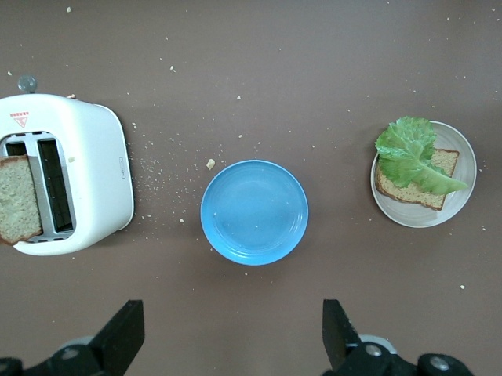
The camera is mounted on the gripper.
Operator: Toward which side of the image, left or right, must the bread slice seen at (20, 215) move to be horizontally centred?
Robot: Right.
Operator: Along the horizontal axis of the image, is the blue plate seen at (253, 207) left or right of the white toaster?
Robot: Right.
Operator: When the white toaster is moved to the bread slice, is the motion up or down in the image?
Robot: Down.
